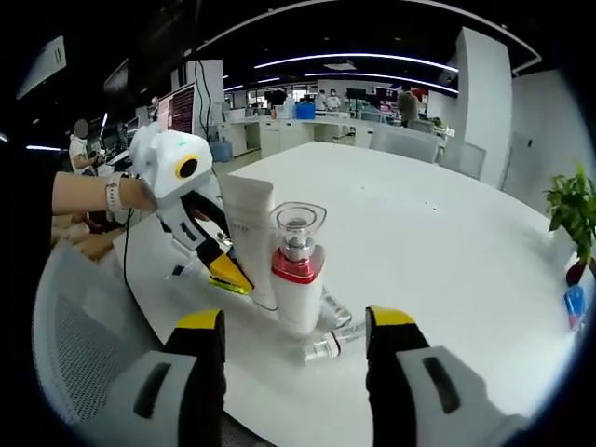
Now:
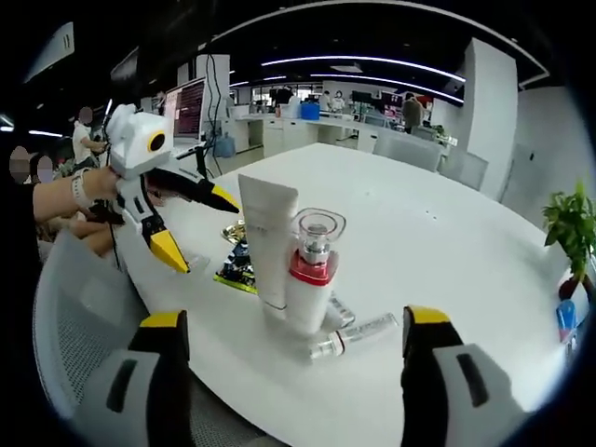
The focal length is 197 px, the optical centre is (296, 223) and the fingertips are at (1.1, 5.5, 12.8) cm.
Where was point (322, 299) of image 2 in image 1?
[311, 298]
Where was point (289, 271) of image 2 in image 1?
[271, 270]
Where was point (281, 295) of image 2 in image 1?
[271, 296]
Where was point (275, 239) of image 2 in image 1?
[256, 237]
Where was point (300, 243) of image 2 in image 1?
[280, 239]
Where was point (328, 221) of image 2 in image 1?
[307, 214]
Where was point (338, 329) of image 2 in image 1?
[333, 329]
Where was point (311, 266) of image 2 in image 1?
[294, 263]
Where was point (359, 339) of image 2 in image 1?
[355, 339]
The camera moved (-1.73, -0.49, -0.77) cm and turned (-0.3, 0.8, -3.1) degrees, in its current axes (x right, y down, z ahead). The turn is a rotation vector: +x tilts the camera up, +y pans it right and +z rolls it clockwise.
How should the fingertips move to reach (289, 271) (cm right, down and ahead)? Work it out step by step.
Same point in image 1: (271, 270)
Lens distortion: small
Without the rotation = (271, 270) rotated by (0.3, -0.8, 3.1) degrees = (266, 268)
Shift in x = 266 - 289 = -23 px
Pixels from centre = 266 - 296 = -30 px
Depth = (focal length * move right - pixels from centre * move ahead) / shift = (197 * (-1.73) - (-30) * (-0.77)) / (-23) = (-340.81 - 23.1) / (-23) = -363.91 / (-23) = 15.8 cm
Right of the camera: about -0.6 cm
Down from the camera: about 4.0 cm
Offset = (right, down, depth) - fingertips = (-0.6, 4.0, 15.8) - (1.1, 5.5, 12.8) = (-1.7, -1.5, 3.0) cm
Between the fingers? no
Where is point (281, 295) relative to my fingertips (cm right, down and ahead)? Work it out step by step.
Same point in image 1: (271, 296)
Lens distortion: small
Without the rotation = (271, 296) rotated by (0.3, -0.8, 3.1) degrees = (264, 293)
Shift in x = 264 - 281 = -17 px
Pixels from centre = 264 - 296 = -32 px
Depth = (focal length * move right - pixels from centre * move ahead) / shift = (197 * (-1.73) - (-32) * (-0.77)) / (-17) = (-340.81 - 24.64) / (-17) = -365.45 / (-17) = 21.5 cm
Right of the camera: about -1.7 cm
Down from the camera: about 8.4 cm
Offset = (right, down, depth) - fingertips = (-1.7, 8.4, 21.5) - (1.1, 5.5, 12.8) = (-2.8, 2.9, 8.7) cm
Between the fingers? no
